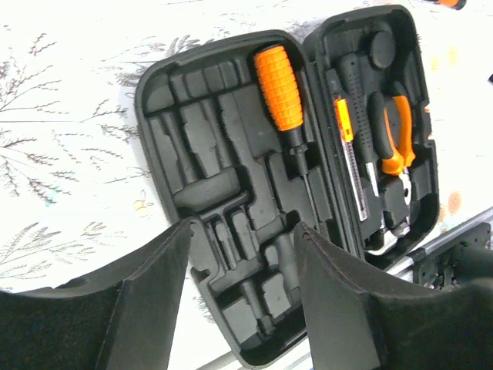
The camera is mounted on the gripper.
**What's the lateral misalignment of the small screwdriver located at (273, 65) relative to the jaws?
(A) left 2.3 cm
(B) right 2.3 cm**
(B) right 2.3 cm

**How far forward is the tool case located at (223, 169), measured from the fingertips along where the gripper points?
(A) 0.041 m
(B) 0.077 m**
(B) 0.077 m

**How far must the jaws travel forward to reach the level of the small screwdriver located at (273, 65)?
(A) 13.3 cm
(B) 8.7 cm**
(A) 13.3 cm

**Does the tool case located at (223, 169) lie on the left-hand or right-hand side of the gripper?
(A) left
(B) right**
(A) left

